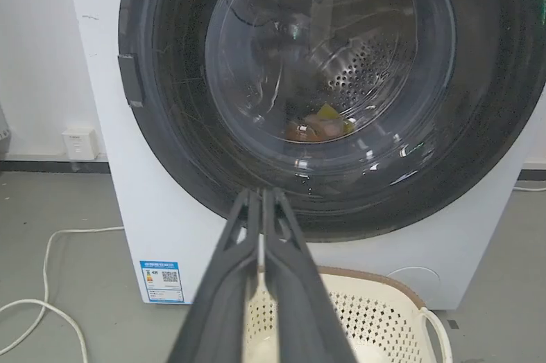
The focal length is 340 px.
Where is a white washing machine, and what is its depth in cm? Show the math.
Location: (325, 66)
Edge pixels: (100, 122), (538, 122)
Size in the image = 538 - 100 = 438 px
Actual size: about 60.4 cm
Depth = focal length * actual size / size in the image = 340 * 60.4 / 438 = 46.9 cm
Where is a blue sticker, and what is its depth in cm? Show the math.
Location: (161, 274)
Edge pixels: (145, 284), (180, 278)
Size in the image = sqrt((180 - 145)^2 + (284 - 278)^2) = 36 px
Actual size: about 7.0 cm
Depth = focal length * actual size / size in the image = 340 * 7.0 / 36 = 66.1 cm
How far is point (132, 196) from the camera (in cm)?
53.6
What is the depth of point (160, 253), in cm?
59.6
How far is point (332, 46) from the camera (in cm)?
45.4
